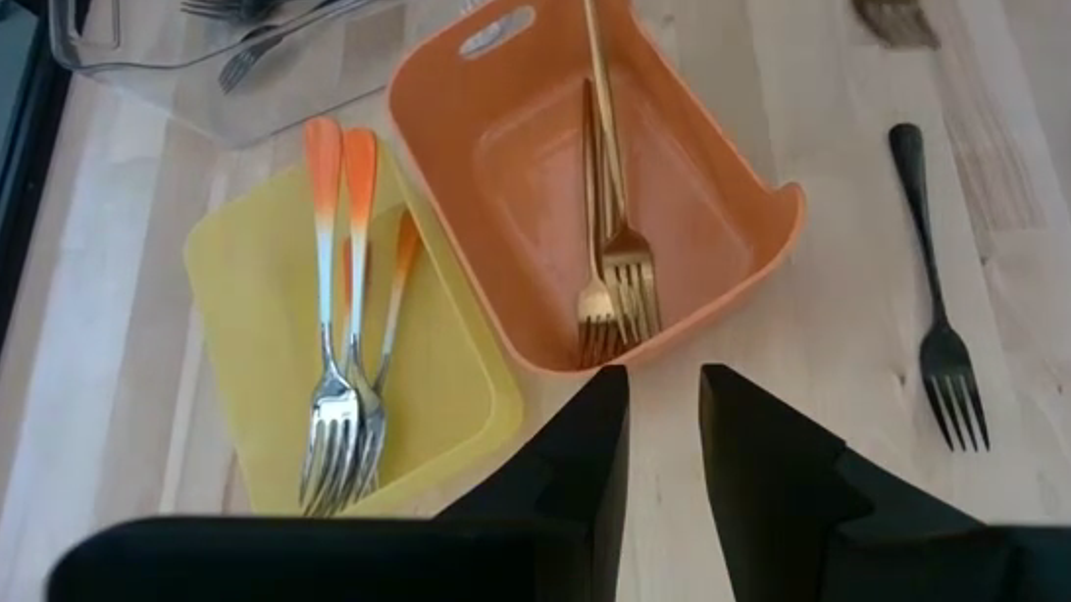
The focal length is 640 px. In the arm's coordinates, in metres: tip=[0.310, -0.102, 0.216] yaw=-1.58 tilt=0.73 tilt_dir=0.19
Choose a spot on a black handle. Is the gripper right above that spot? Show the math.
Black handle: at (903, 136)
Going straight down, the gripper lands at: (702, 474)
Gap right in the image ≈ 0.119 m
Gap up in the image ≈ 0.177 m
Image right, in the arm's axes = (cos(yaw), sin(yaw)) = (cos(-1.58), sin(-1.58)) = (-0.009, -1.000)
Image up, in the arm's axes = (-sin(yaw), cos(yaw)) = (1.000, -0.009)
Move = gap right × image right + gap up × image up = 0.119 × (-0.009, -1.000) + 0.177 × (1.000, -0.009) = (0.176, -0.121) m
Target = tip + move = (0.310, -0.102) + (0.176, -0.121) = (0.486, -0.223) m
Length of the move = √(0.176² + (-0.121)²) = 0.214 m
Lined up (within 0.02 m)? 0.214 ≥ 0.02, so no
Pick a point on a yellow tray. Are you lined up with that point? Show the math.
Yellow tray: at (454, 401)
Going straight down, the gripper lands at: (702, 474)
Gap right in the image ≈ -0.135 m
Gap up in the image ≈ 0.041 m
Image right, in the arm's axes = (cos(yaw), sin(yaw)) = (cos(-1.58), sin(-1.58)) = (-0.009, -1.000)
Image up, in the arm's axes = (-sin(yaw), cos(yaw)) = (1.000, -0.009)
Move = gap right × image right + gap up × image up = -0.135 × (-0.009, -1.000) + 0.041 × (1.000, -0.009) = (0.042, 0.135) m
Target = tip + move = (0.310, -0.102) + (0.042, 0.135) = (0.352, 0.033) m
Length of the move = √(0.042² + 0.135²) = 0.141 m
Lined up (within 0.02 m)? 0.141 ≥ 0.02, so no
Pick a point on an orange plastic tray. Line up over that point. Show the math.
Orange plastic tray: at (485, 108)
Going straight down, the gripper lands at: (702, 474)
Gap right in the image ≈ -0.119 m
Gap up in the image ≈ 0.213 m
Image right, in the arm's axes = (cos(yaw), sin(yaw)) = (cos(-1.58), sin(-1.58)) = (-0.009, -1.000)
Image up, in the arm's axes = (-sin(yaw), cos(yaw)) = (1.000, -0.009)
Move = gap right × image right + gap up × image up = -0.119 × (-0.009, -1.000) + 0.213 × (1.000, -0.009) = (0.214, 0.117) m
Target = tip + move = (0.310, -0.102) + (0.214, 0.117) = (0.524, 0.015) m
Length of the move = √(0.214² + 0.117²) = 0.244 m
Already lined up (within 0.02 m)? 0.244 ≥ 0.02, so no
